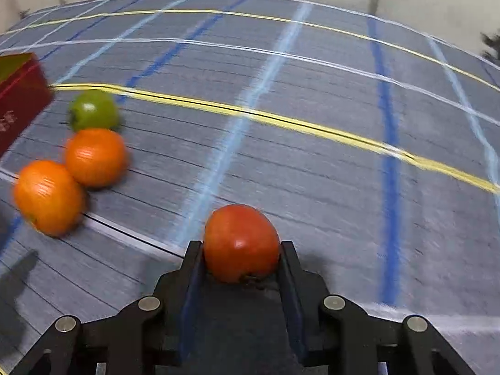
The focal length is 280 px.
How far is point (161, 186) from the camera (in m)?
0.155
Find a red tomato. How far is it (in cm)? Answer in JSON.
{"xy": [242, 243], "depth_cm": 10.1}
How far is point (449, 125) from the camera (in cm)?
19.3
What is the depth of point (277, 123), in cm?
18.7
